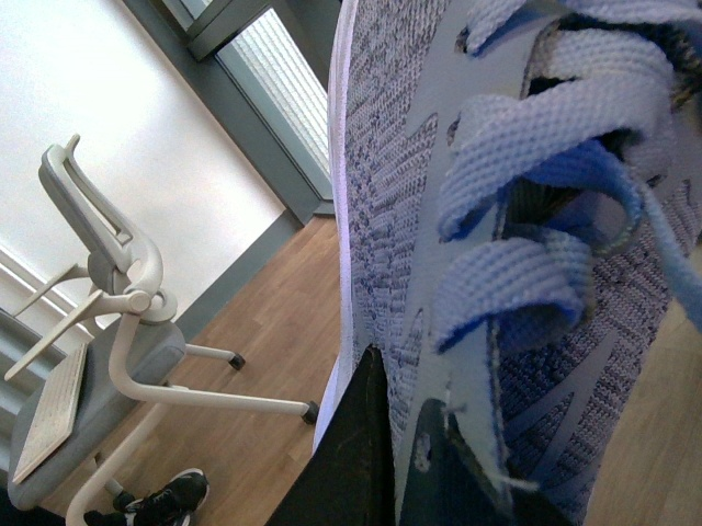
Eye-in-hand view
Question: Is the spot at (365,180) further away from the camera than the spot at (650,443)?
Answer: Nope.

Question: So which is further, the spot at (270,364) or the spot at (556,467)?
Answer: The spot at (270,364).

Question: please estimate depth for the spot at (351,468)
[centimeters] A rough figure will do.
Answer: 6cm.

Question: Let me know the depth of the spot at (572,454). [centimeters] A rough figure will do.
Answer: 8cm.

Question: At what distance from the camera does the spot at (521,129) appear? [centimeters] A rough figure will do.
Answer: 6cm.

Question: Next, the distance between the spot at (521,129) and the spot at (365,180). [centimeters] A rough figure will do.
Answer: 4cm.

